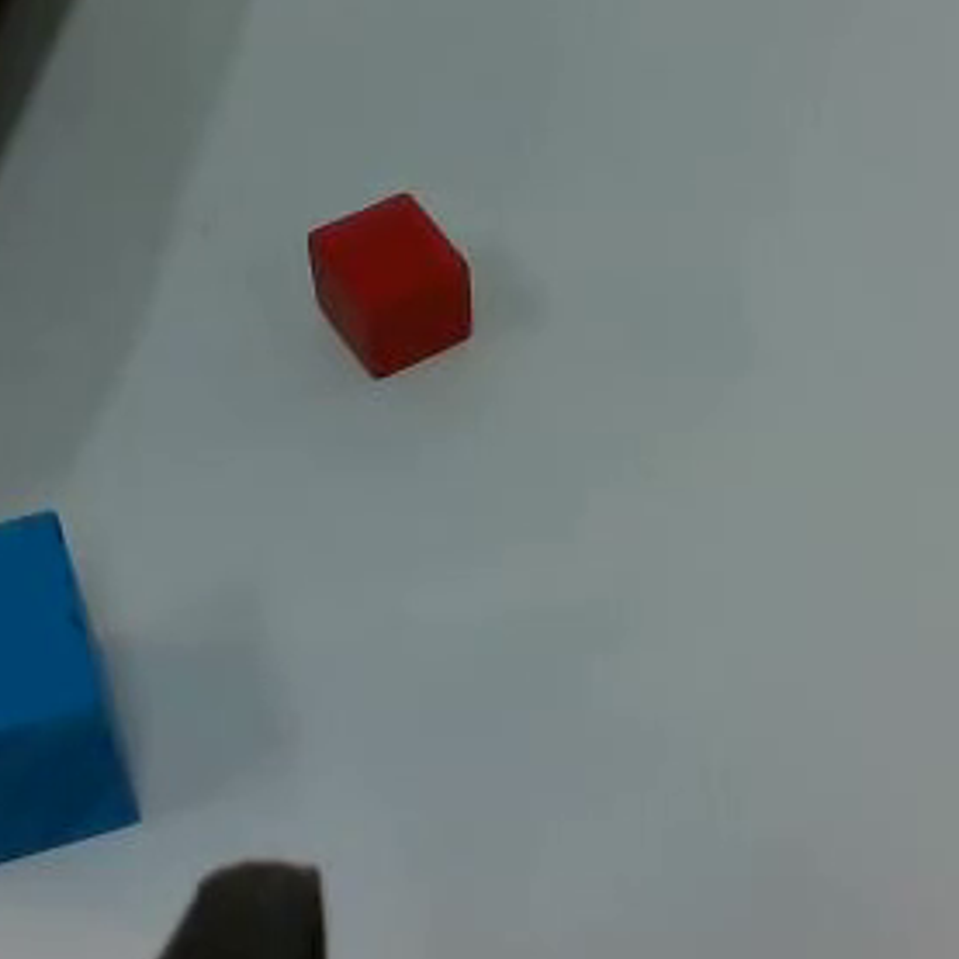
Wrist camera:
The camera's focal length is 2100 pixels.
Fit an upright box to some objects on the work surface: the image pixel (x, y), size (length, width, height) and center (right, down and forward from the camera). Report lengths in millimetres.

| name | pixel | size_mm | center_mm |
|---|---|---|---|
| red cube | [389, 282] | [30, 30, 29] | [-22, -45, 514] |

